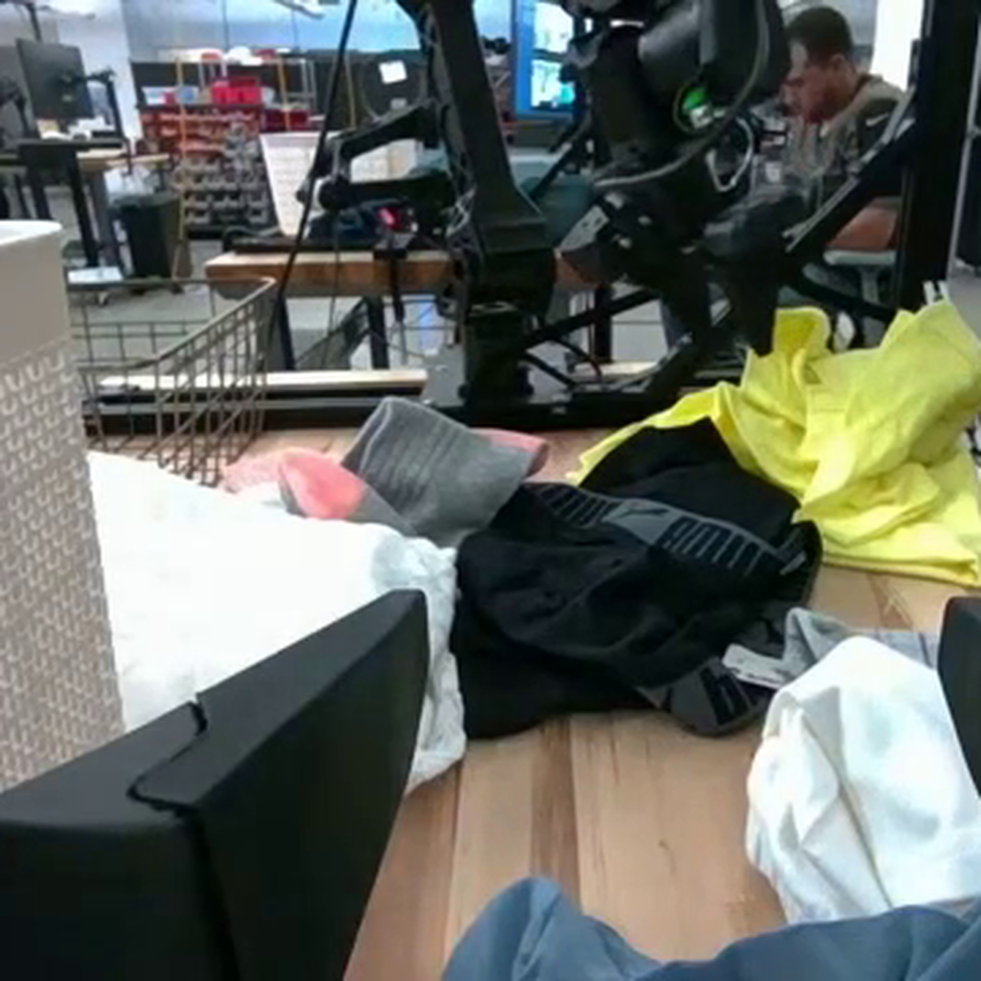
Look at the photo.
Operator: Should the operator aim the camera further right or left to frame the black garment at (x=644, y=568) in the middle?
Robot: right
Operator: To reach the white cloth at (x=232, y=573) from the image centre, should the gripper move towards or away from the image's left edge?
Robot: towards
